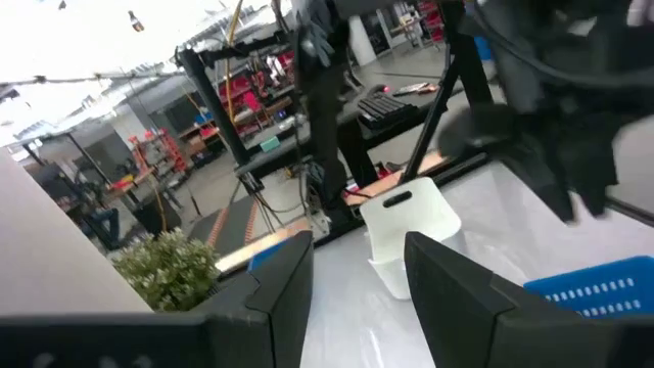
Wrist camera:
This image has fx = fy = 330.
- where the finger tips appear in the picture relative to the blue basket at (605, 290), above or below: above
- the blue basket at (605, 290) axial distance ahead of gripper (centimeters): 17.0
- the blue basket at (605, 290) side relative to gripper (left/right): right
